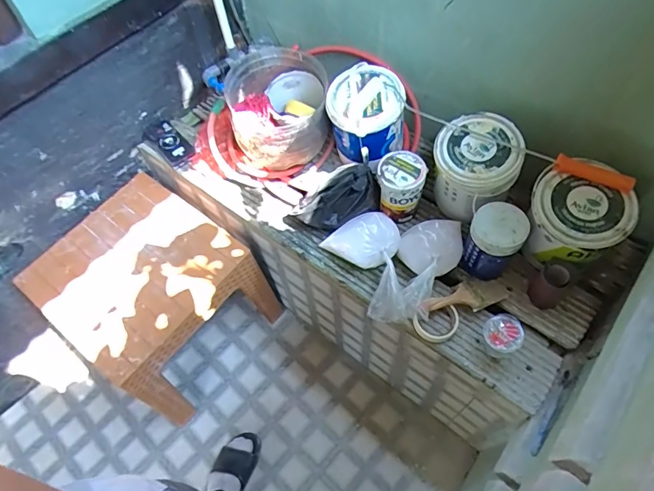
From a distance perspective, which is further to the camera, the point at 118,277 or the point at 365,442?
the point at 365,442

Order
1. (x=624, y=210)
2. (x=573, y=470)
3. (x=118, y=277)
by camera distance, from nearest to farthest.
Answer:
(x=573, y=470), (x=624, y=210), (x=118, y=277)

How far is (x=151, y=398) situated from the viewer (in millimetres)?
1172

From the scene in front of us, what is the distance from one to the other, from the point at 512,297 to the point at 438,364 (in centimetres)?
22.4

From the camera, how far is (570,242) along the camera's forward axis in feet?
2.840

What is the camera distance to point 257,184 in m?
1.204

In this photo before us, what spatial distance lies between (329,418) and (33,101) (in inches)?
45.69

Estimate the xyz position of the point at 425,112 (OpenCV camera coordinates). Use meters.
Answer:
(0.250, -0.335, 1.144)

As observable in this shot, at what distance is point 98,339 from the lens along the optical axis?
108.7cm

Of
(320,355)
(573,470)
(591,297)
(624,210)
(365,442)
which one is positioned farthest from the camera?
(320,355)

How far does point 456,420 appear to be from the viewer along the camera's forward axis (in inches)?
51.56

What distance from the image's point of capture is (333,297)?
1.189 metres

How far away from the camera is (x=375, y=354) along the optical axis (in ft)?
4.424

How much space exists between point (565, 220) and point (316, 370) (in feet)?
3.068

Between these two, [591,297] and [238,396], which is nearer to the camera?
[591,297]

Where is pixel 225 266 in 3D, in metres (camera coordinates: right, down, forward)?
(-0.268, 0.055, 1.191)

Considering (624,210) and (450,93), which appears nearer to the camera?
(624,210)

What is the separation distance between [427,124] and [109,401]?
1.295 meters

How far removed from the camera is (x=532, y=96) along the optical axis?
0.998 m

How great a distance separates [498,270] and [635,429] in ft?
1.503

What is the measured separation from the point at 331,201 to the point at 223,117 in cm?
41.6

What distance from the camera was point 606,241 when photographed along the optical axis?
841 mm

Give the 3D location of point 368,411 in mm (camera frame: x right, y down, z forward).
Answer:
(132, 531, 1443)
